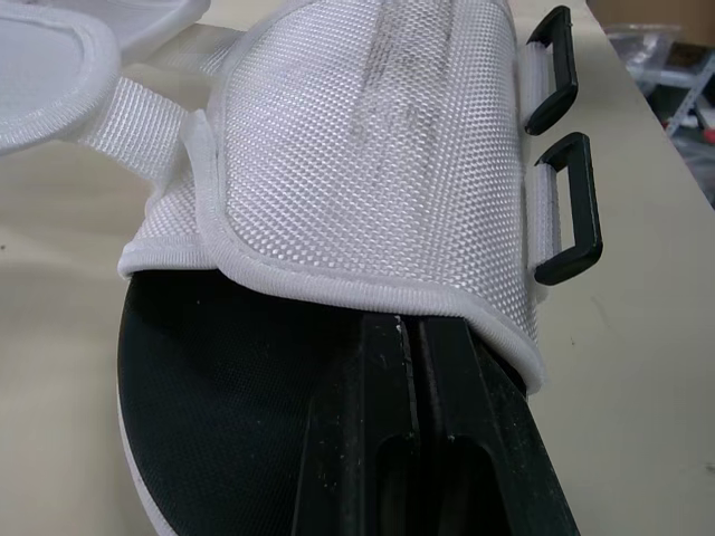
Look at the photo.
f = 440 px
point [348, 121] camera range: 0.095 metres.
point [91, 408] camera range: 0.107 metres.
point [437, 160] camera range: 0.094 metres.
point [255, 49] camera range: 0.111 metres.
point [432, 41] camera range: 0.106 metres.
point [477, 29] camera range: 0.111 metres.
